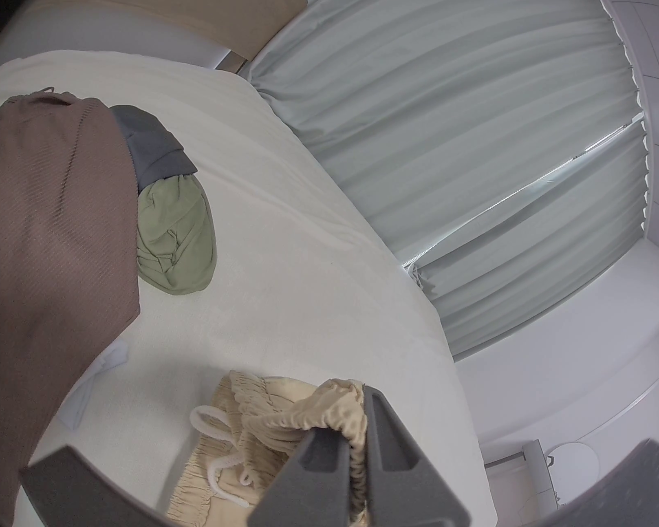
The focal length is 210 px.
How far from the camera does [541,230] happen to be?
1001 millimetres

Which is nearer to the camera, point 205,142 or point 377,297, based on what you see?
point 205,142

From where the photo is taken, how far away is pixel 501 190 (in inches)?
37.88

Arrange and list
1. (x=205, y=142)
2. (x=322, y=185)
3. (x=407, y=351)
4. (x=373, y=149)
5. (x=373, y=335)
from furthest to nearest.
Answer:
1. (x=373, y=149)
2. (x=322, y=185)
3. (x=407, y=351)
4. (x=373, y=335)
5. (x=205, y=142)

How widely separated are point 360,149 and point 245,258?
3.091 feet

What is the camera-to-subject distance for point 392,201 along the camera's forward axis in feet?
3.689

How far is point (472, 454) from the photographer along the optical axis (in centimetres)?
51.8

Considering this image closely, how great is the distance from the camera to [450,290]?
4.609 ft

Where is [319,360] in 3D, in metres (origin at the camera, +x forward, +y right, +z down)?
(0.293, -0.017, 0.142)

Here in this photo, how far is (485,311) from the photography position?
144.2 centimetres

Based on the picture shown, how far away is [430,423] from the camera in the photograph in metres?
0.422

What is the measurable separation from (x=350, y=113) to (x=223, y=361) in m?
1.081

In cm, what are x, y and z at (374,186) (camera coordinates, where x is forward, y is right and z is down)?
(109.5, 23.7, -42.1)

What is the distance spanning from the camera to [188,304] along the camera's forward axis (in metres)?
0.196

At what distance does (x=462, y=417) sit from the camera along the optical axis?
66.3 centimetres

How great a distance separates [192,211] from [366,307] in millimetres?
429

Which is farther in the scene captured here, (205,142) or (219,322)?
(205,142)

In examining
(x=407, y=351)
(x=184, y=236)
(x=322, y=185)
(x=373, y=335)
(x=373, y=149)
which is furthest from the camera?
(x=373, y=149)

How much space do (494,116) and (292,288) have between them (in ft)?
4.154

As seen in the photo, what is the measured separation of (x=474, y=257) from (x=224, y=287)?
4.731 ft

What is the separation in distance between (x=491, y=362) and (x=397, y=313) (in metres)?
1.743

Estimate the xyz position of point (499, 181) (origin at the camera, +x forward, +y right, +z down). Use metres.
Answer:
(0.940, 0.950, -0.492)
